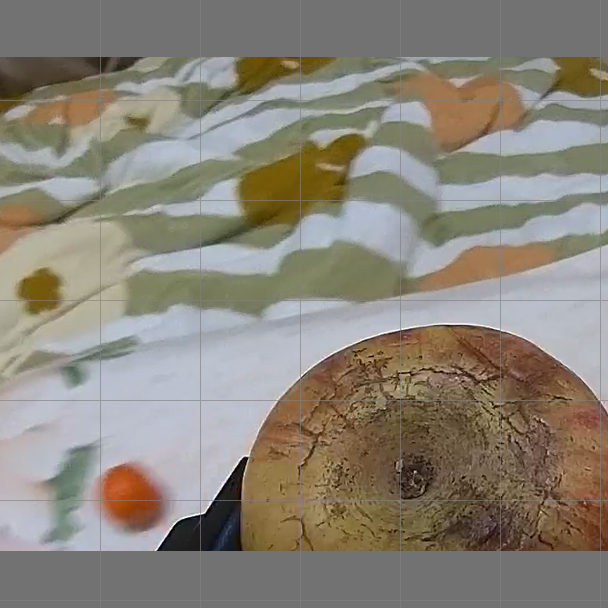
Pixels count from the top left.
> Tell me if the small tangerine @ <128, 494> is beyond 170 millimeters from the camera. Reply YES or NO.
YES
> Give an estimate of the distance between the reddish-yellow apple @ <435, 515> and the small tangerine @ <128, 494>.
about 239 millimeters
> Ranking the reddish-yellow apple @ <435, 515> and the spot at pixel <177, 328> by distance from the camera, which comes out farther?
the spot at pixel <177, 328>
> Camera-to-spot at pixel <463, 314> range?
about 349 millimeters
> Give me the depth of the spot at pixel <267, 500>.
about 80 millimeters
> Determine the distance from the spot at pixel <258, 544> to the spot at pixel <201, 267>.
about 617 millimeters
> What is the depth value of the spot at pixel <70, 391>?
about 350 millimeters
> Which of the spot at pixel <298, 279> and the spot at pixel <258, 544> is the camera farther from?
the spot at pixel <298, 279>
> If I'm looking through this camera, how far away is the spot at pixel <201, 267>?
about 677 millimeters
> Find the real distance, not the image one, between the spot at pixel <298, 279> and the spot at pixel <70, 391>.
about 278 millimeters
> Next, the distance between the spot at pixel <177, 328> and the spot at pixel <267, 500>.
about 543 millimeters
